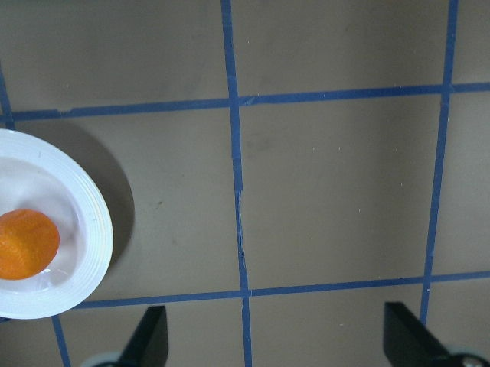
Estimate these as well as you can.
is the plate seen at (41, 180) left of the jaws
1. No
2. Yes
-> 2
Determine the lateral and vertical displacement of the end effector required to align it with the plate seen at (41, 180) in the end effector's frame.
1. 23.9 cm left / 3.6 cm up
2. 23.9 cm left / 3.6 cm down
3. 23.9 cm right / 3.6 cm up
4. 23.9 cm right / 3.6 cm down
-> 1
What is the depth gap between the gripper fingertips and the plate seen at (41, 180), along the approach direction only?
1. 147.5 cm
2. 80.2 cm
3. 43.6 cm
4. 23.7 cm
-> 4
